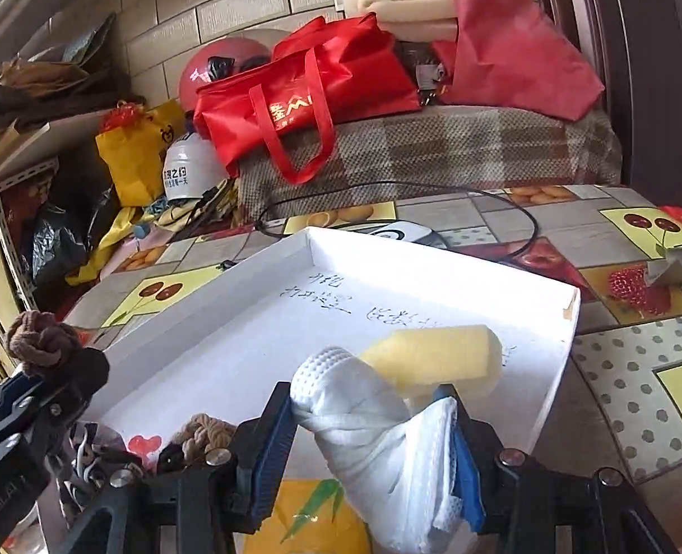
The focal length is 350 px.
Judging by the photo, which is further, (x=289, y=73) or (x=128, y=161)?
(x=128, y=161)

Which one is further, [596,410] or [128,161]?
[128,161]

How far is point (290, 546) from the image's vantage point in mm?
96

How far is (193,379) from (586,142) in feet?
2.12

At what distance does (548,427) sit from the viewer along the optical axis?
146mm

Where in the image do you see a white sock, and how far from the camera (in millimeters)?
[385, 460], 98 millimeters

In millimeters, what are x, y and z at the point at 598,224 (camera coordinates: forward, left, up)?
(320, -298, 68)

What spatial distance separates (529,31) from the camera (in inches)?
16.33

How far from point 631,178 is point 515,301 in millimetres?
565

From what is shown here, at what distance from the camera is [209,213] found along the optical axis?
0.70 metres

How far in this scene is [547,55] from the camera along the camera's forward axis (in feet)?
1.34

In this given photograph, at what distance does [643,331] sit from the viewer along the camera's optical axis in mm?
181

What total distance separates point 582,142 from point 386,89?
0.35 metres

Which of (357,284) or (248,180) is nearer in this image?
(357,284)

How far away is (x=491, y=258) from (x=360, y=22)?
0.48 m

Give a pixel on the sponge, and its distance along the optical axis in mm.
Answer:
[437, 364], 136 mm

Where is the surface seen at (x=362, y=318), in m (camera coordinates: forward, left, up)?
(0.256, -0.016, -0.031)

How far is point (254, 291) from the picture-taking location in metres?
0.30

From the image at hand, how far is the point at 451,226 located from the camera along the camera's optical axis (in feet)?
1.28
